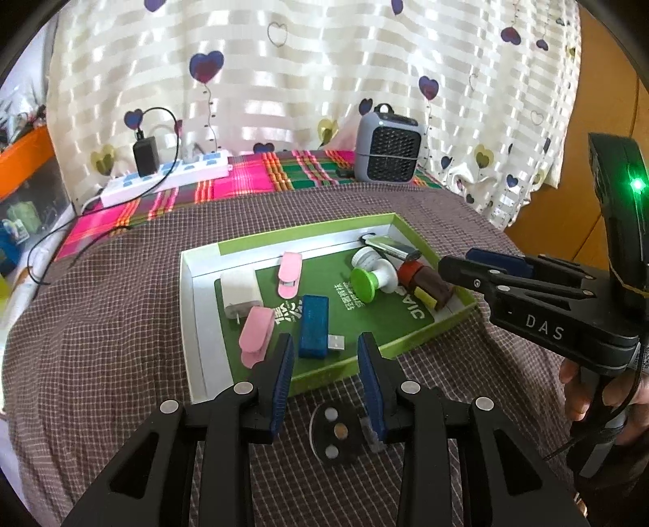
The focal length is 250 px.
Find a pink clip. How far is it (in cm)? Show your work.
Pixel: (289, 273)
Opposite edges: (285, 298), (292, 252)
Size in pixels = sqrt((292 - 285)**2 + (298 - 252)**2) = 47 px
Actual size ~ 4.4 cm
Distance from the camera = focal length * actual size / size in pixels = 250 * 4.4 / 47 = 23.4 cm
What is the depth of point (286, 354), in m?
0.10
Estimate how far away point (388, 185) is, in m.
0.40
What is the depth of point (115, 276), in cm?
21.3
